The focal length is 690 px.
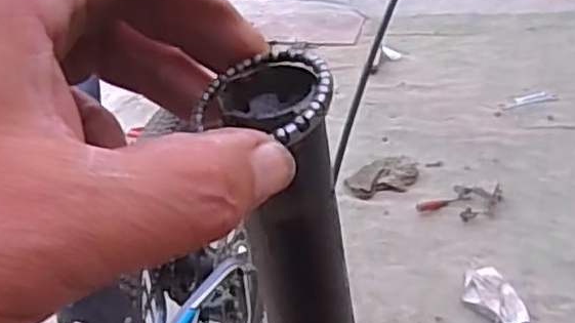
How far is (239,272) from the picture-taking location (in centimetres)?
101.6

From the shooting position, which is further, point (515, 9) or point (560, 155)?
point (515, 9)

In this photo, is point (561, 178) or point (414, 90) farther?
point (414, 90)

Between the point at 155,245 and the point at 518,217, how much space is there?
1.538 meters

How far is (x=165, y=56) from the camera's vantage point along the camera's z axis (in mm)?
202

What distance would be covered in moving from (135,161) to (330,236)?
9.1cm

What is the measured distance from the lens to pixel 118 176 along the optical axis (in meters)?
0.134

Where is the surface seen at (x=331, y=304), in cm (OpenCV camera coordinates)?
(1.4, 4.6, 22.8)

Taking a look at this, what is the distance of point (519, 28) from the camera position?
94.76 inches

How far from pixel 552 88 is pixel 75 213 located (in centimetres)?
210.9

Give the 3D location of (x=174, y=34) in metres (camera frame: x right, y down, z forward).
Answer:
(-0.033, -0.037, 0.198)

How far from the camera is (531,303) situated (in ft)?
4.493

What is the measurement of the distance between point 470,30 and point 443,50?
0.585ft

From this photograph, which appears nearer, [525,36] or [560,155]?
[560,155]

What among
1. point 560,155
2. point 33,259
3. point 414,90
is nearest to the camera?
point 33,259

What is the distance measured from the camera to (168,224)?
0.138 meters

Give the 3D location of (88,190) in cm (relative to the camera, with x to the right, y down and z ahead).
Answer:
(-3.8, 0.5, 12.9)

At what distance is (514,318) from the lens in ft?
4.303

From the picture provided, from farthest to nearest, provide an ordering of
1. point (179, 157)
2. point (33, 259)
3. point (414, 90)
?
point (414, 90) > point (179, 157) > point (33, 259)

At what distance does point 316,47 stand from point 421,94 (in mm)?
503

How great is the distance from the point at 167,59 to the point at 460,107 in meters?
1.870

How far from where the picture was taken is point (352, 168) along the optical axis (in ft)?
5.892

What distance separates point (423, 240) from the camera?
5.066ft
